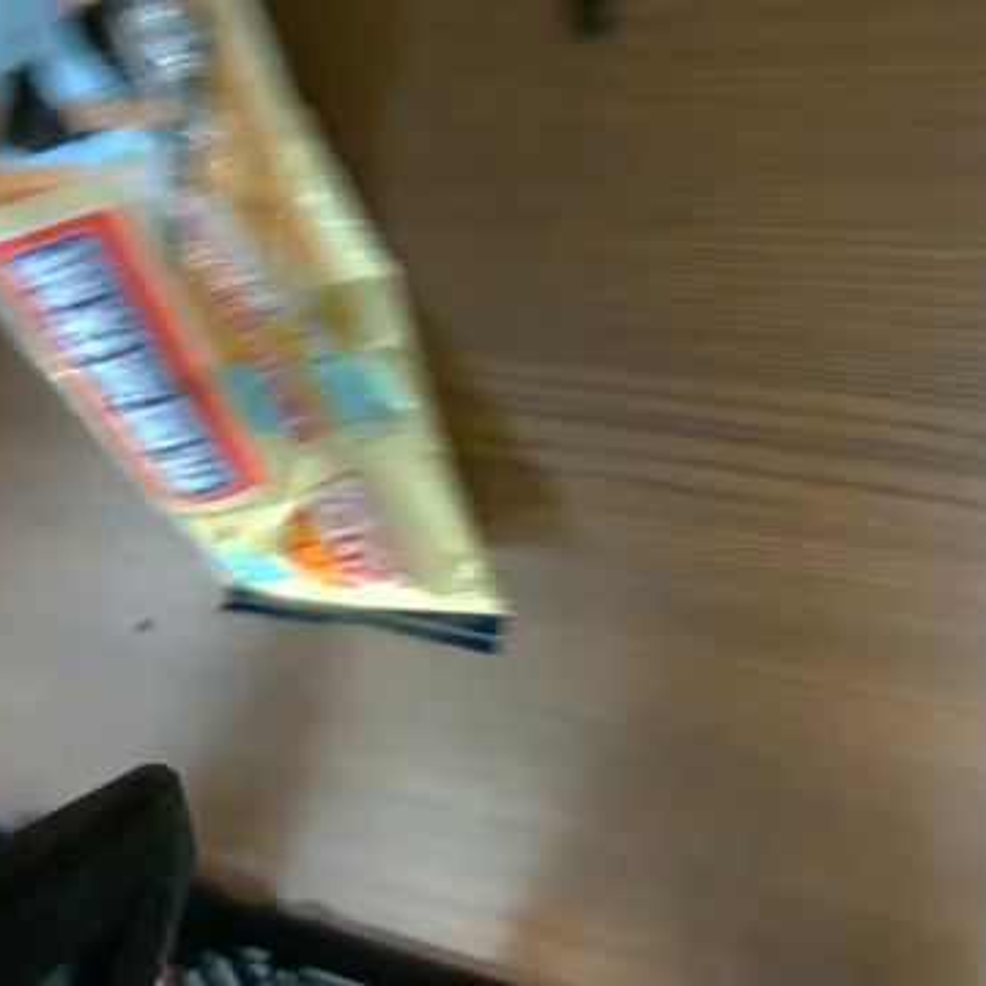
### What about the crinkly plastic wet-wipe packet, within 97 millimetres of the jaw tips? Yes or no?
No.

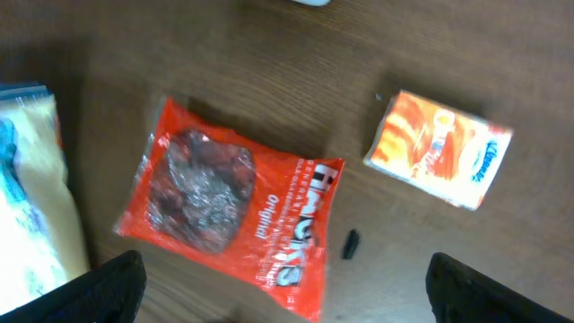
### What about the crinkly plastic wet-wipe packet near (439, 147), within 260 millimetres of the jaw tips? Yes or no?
Yes.

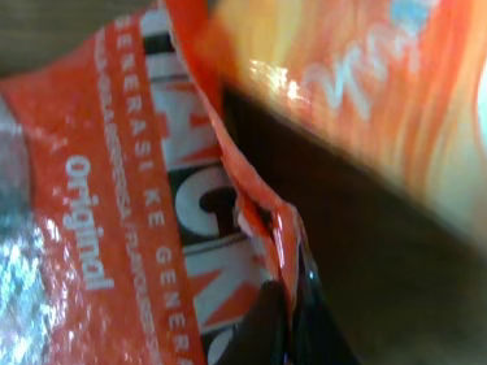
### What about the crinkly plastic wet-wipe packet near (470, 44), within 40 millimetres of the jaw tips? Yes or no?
No.

